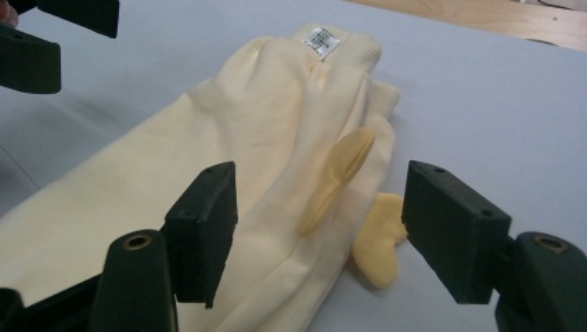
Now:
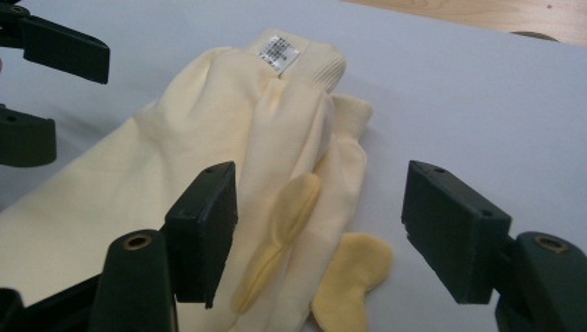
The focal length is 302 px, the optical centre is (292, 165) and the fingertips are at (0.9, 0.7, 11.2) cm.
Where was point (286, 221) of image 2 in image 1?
[344, 163]
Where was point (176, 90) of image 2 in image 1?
[230, 69]
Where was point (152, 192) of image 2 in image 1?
[209, 154]
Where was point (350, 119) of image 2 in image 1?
[381, 102]
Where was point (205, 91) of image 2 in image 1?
[258, 70]
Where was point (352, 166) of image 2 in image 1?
[384, 139]
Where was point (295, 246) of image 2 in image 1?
[340, 198]
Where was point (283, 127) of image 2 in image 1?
[332, 98]
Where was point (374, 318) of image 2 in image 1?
[401, 268]
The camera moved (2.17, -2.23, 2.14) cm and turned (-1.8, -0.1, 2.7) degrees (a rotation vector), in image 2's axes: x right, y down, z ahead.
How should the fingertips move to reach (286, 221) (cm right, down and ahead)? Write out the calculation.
In image 1: (344, 163)
Lens distortion: small
Corrected for the turn = (344, 163) rotated by (1.8, 0.1, -2.7) degrees = (344, 151)
Disparity in y = 151 - 221 = -70 px
Pixels from centre = 151 - 165 = -14 px
Depth = (focal length · move down - pixels from centre · move ahead) / disparity = (302 · (-2.23) - (-14) · 2.14) / (-70) = (-673.46 - (-29.96)) / (-70) = -643.5 / (-70) = 9.2 cm
Right of the camera = (x - centre x) · depth / focal length = (286 - 292) · 9.2 / 302 = -0.2 cm
Down from the camera = (y - centre y) · depth / focal length = (221 - 165) · 9.2 / 302 = 1.7 cm
From the fingertips = (right, down, depth) - fingertips = (-0.2, 1.7, 9.2) - (0.9, 0.7, 11.2) = (-1.1, 1.0, -2.0) cm
Is that point where the fingertips would close? yes
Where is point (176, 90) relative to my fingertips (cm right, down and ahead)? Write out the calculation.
In image 1: (230, 69)
Lens distortion: small
Corrected for the turn = (230, 69) rotated by (1.8, 0.1, -2.7) degrees = (225, 62)
Disparity in x = 225 - 176 = 49 px
Pixels from centre = 225 - 292 = -67 px
Depth = (focal length · move right - pixels from centre · move ahead) / disparity = (302 · 2.17 - (-67) · 2.14) / 49 = (655.34 - (-143.38)) / 49 = 798.72 / 49 = 16.3 cm
Right of the camera = (x - centre x) · depth / focal length = (176 - 292) · 16.3 / 302 = -6.3 cm
Down from the camera = (y - centre y) · depth / focal length = (90 - 165) · 16.3 / 302 = -4.0 cm
From the fingertips = (right, down, depth) - fingertips = (-6.3, -4.0, 16.3) - (0.9, 0.7, 11.2) = (-7.2, -4.7, 5.1) cm
Is that point where the fingertips would close? no
